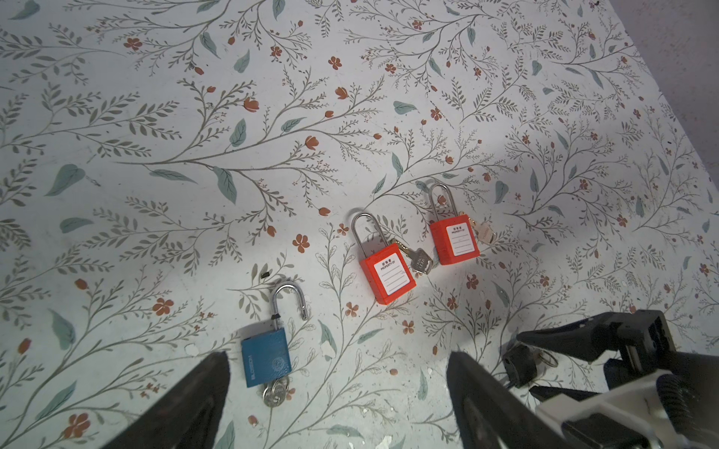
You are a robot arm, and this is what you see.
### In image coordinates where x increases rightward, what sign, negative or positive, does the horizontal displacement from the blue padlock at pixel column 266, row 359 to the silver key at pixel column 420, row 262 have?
positive

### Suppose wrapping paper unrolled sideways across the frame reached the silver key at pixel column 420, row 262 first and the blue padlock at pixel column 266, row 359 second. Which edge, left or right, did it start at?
right

